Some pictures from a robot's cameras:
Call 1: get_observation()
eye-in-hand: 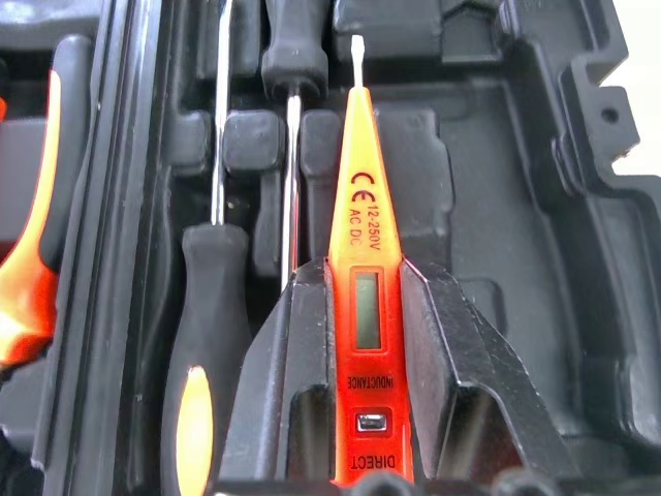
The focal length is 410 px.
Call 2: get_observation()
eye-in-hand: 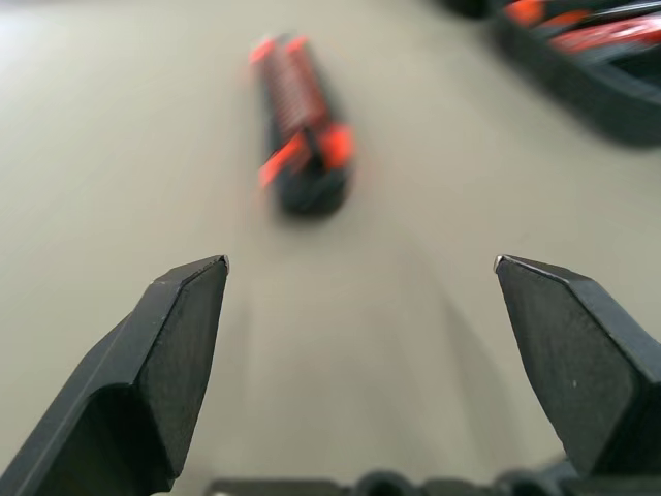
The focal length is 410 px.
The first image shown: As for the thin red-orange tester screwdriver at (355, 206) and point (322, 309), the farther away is the thin red-orange tester screwdriver at (355, 206).
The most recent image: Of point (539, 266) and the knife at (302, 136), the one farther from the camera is the knife at (302, 136).
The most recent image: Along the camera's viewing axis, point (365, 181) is 16 centimeters out.
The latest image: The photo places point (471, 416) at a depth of 11 centimeters.
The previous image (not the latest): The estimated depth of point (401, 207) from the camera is 11 centimeters.
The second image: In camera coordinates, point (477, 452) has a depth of 10 centimeters.
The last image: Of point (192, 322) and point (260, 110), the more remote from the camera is point (260, 110).
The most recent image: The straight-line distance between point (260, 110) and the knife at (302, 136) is 4 centimeters.
